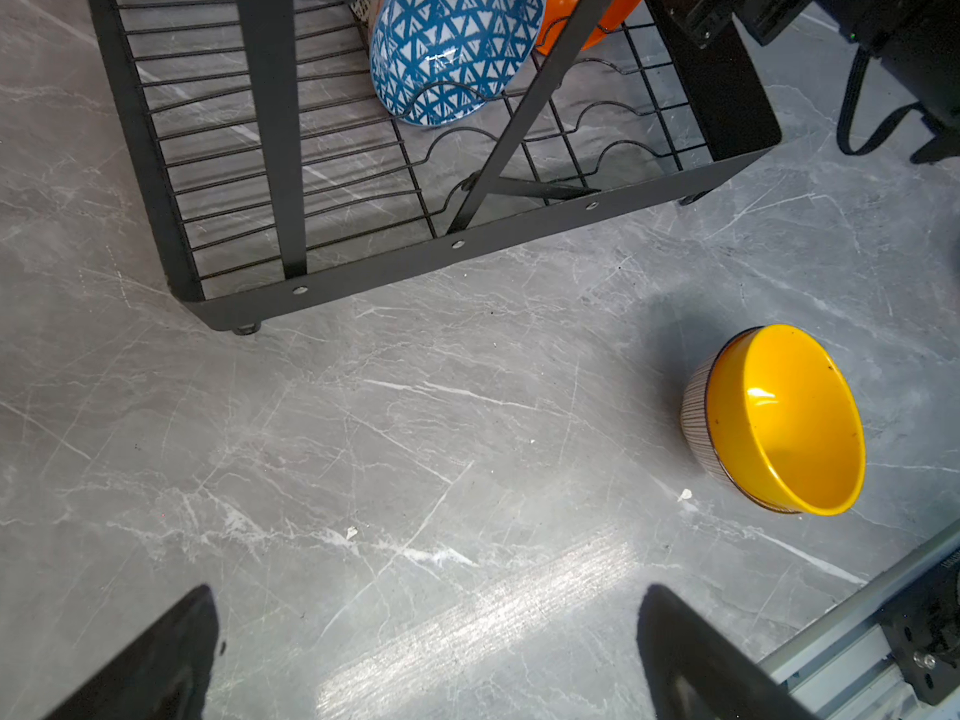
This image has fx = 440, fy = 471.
In this image, is the blue bowl at pixel [453, 44] less than 700 mm from the tips of the fingers?
a: Yes
b: No
-> a
Is moving up or moving down in the wrist cam view what aims the gripper at the dish rack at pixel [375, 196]?
a: down
b: up
-> b
How far from the tips of my gripper is the yellow bowl at pixel [781, 409]?
a: 329 mm
b: 209 mm
-> a
How much lateral travel brings the tool tip in line with the dish rack?
a: right by 43 mm
b: left by 43 mm
-> b
Quick check: fingertips to the dish rack, along the approach axis, how far?
a: 141 mm
b: 987 mm
c: 516 mm
d: 270 mm
-> d
